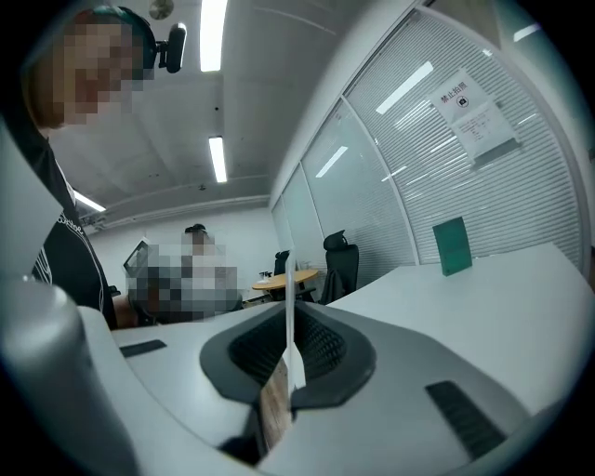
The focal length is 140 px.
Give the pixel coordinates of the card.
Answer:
[290, 279]

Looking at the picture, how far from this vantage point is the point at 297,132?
6.267 ft

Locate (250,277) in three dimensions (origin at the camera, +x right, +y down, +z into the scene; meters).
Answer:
(-1.295, 1.183, 3.808)

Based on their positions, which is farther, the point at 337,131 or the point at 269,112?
the point at 269,112

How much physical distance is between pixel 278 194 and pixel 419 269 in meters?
3.025

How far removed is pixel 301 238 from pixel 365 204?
1.525m

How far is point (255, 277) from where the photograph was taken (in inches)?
151.32

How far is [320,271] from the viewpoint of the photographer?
214.5cm

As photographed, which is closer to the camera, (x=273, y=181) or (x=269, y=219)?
(x=273, y=181)

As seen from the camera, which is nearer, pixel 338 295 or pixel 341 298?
pixel 341 298

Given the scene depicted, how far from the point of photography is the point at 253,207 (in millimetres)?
4138

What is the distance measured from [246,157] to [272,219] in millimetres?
1908

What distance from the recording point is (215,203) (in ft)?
10.954

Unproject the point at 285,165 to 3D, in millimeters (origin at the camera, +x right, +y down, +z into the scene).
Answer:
(-196, -1360, 2522)

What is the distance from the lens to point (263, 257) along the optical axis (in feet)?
13.108

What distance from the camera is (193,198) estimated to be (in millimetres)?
3402

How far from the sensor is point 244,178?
324.5cm

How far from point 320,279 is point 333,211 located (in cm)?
114.4
